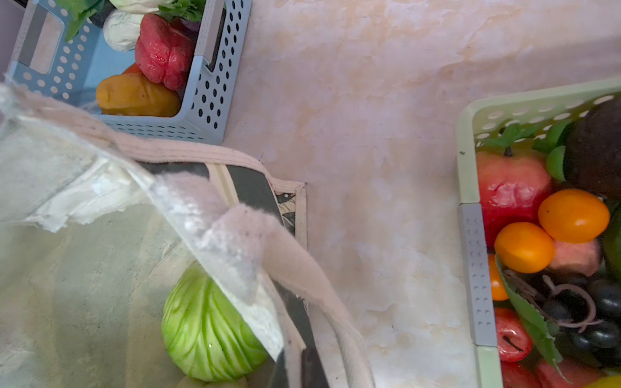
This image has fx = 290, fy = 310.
### Estimate depth: the spot at pixel (387, 384). (Unit: metres) Leave out the unit.
0.253

### Estimate depth: the spot at pixel (364, 366). (Unit: metres) Leave out the unit.
0.115

### Estimate depth: the spot at pixel (578, 69). (Unit: metres) Leave out the unit.
0.265

### Estimate depth: the spot at pixel (139, 147). (Unit: metres) Leave out the unit.
0.090

### Estimate depth: the spot at pixel (457, 82). (Unit: metres) Leave out the unit.
0.290

### Estimate depth: the spot at pixel (537, 164). (Unit: metres) Leave out the unit.
0.212

### Let me know the depth of the spot at pixel (76, 21). (Unit: metres) Leave out the unit.
0.338

### The spot at pixel (76, 21) is how far from the spot at pixel (387, 384) in metres? Leave out the unit.
0.500

